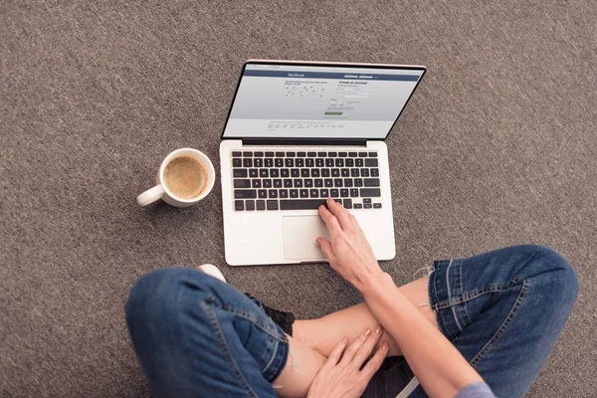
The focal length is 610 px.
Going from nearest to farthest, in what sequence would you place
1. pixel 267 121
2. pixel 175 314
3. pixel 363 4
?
pixel 175 314
pixel 267 121
pixel 363 4

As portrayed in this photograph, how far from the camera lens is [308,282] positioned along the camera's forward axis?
1122 millimetres

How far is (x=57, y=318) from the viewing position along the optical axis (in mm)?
1014

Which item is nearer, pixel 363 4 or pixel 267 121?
pixel 267 121

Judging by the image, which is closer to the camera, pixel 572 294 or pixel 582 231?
pixel 572 294

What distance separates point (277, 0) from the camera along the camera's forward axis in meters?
1.19

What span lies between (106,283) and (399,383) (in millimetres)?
525

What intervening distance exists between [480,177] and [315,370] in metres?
0.52

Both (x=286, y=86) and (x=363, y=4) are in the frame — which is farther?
(x=363, y=4)

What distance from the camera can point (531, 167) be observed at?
1258 millimetres

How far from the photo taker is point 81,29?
43.1 inches

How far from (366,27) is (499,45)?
0.30m

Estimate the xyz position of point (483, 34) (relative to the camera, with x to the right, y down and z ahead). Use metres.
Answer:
(0.39, -0.35, 1.29)

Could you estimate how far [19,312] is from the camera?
1.00 meters

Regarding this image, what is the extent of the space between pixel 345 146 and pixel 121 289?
47cm

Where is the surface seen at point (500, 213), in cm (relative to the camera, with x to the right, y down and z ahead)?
(41, 3, 122)

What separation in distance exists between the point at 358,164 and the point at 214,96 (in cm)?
30

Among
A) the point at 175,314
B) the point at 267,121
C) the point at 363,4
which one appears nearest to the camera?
the point at 175,314

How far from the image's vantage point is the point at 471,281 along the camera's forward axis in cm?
100

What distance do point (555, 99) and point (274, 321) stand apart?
0.78m

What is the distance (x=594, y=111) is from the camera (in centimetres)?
131

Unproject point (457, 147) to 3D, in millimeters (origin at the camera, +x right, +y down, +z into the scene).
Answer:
(322, -104, 1233)

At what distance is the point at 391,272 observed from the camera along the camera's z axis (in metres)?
1.15
